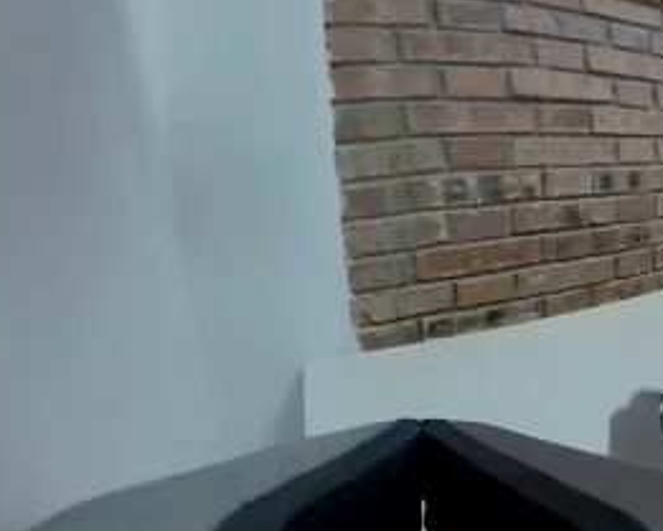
From where this photo was taken, how far away is pixel [293, 270], in inches?
=> 15.2
From where the camera stands, is pixel [102, 306] or pixel [450, 402] closer?
=> pixel [102, 306]
Work out how far pixel [313, 123] is from the camera's viewpoint. I need it in inches.
=> 13.9
How much distance separates the camera from pixel [402, 415], in inches?
=> 12.3
How far does the camera sit from pixel [184, 24], in inches?
=> 12.6
Compute the depth of pixel [181, 334] in camera coordinates. I need it in inches.
=> 14.3
Give me the direct distance from pixel [181, 334] to pixel [102, 306]. I need it in inches.
=> 5.1
Tell me how far it is between pixel [293, 270] and pixel [184, 24]. I need it in inches.
=> 10.2
